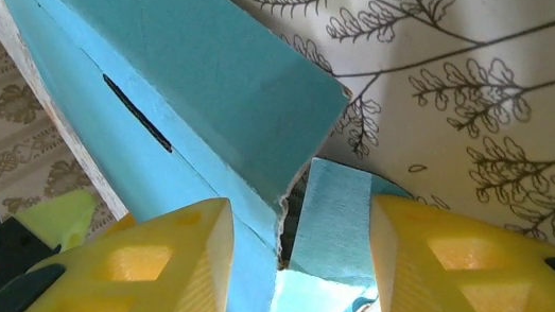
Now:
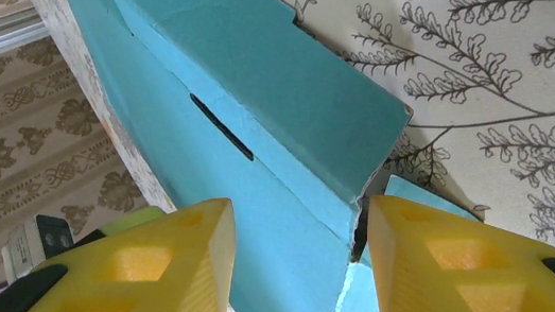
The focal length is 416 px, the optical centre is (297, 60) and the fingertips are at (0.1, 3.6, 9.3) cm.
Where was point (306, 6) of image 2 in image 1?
out of view
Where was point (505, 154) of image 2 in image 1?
[441, 100]
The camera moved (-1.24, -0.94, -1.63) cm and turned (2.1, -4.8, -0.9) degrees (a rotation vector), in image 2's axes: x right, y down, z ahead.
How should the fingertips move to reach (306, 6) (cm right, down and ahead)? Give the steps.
In image 1: out of view, so can't triangulate
Depth ≈ 11.3 cm
Right of the camera = (x − centre x) × depth ÷ focal length = (306 − 297) × 11.3 ÷ 416 = 0.2 cm
Down from the camera = (y − centre y) × depth ÷ focal length = (6 − 60) × 11.3 ÷ 416 = -1.5 cm
Offset = (right, down, depth) − fingertips = (0.2, -1.5, 11.3) − (0.1, 3.6, 9.3) = (0.1, -5.1, 2.0) cm
Would the fingertips close on that exact spot? no
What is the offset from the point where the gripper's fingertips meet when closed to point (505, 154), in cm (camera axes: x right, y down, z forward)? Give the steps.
In image 1: (441, 100)
Lens distortion: small
With the camera's turn undone = (441, 100) rotated by (-2.1, 4.8, 0.9) degrees = (481, 120)
Shift in y = 120 − 154 = -34 px
Pixels from centre = 120 − 60 = 60 px
Depth = (focal length × move down − pixels from centre × move ahead) ÷ shift = (416 × (-0.94) − 60 × (-1.63)) ÷ (-34) = (-391.04 − (-97.8)) ÷ (-34) = -293.24 ÷ (-34) = 8.6 cm
Right of the camera = (x − centre x) × depth ÷ focal length = (505 − 297) × 8.6 ÷ 416 = 4.3 cm
Down from the camera = (y − centre y) × depth ÷ focal length = (154 − 60) × 8.6 ÷ 416 = 1.9 cm
Offset = (right, down, depth) − fingertips = (4.3, 1.9, 8.6) − (0.1, 3.6, 9.3) = (4.2, -1.7, -0.7) cm
Would the fingertips close on that exact spot? maybe
